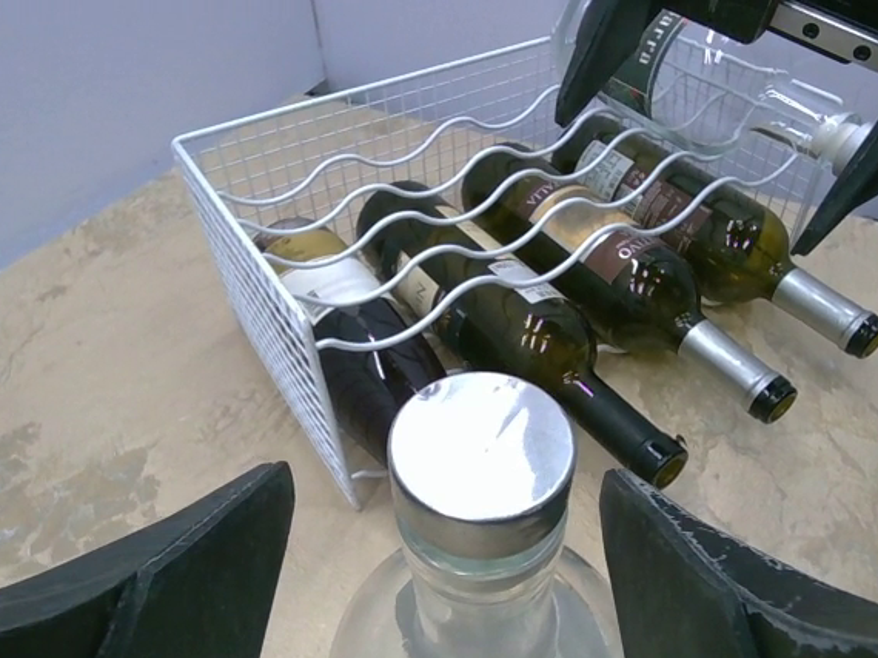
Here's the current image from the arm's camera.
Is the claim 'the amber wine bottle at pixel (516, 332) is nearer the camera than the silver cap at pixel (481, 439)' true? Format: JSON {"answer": "no"}
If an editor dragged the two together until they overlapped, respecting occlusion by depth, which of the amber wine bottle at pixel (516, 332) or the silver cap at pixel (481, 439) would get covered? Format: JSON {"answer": "the amber wine bottle"}
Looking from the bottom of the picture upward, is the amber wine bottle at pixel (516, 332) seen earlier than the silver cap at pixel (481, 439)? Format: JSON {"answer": "no"}
